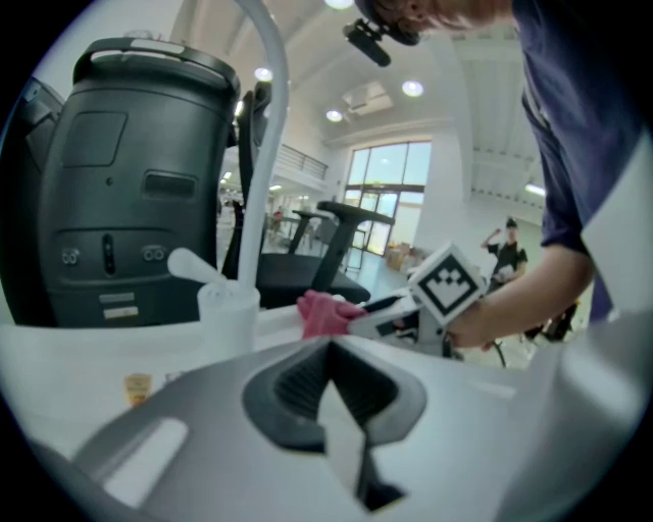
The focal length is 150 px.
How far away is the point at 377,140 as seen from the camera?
4522mm

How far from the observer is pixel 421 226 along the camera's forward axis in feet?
12.85

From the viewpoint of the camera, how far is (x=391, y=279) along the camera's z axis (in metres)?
2.71

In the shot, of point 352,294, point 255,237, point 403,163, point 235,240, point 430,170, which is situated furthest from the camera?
point 403,163

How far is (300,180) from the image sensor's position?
552.7 centimetres

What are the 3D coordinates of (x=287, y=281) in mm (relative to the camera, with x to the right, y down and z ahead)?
(-137, 58, 500)

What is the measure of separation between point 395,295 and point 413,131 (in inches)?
241.50

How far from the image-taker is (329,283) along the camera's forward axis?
0.44 metres

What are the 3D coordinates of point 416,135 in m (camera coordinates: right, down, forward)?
(2.814, -4.135, 3.647)

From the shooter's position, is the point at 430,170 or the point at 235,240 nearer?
the point at 235,240

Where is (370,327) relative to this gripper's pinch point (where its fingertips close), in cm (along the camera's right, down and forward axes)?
(5.5, 4.1, 10.5)

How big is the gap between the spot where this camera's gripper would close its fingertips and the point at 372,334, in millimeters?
133

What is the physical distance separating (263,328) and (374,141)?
21.637 feet

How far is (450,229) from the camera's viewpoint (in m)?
3.40

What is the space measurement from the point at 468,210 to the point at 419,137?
2894 millimetres

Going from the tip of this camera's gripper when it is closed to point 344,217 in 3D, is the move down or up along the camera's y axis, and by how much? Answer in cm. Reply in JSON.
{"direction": "up", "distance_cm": 17.5}

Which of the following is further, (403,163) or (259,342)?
(403,163)

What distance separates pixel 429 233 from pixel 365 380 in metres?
4.73

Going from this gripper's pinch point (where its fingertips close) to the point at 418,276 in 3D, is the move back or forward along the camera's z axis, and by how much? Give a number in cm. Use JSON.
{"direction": "forward", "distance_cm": 4.8}

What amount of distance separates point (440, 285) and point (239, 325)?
0.21 m

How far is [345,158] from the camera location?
18.224ft

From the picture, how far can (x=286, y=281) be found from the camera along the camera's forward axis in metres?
0.50

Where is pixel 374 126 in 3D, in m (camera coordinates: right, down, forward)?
(1.590, -4.714, 4.112)

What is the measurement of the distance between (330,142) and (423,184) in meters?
4.22

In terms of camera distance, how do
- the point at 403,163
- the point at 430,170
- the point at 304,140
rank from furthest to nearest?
the point at 304,140 → the point at 403,163 → the point at 430,170

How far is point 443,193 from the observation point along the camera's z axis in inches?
134.51

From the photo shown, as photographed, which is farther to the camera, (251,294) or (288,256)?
(288,256)
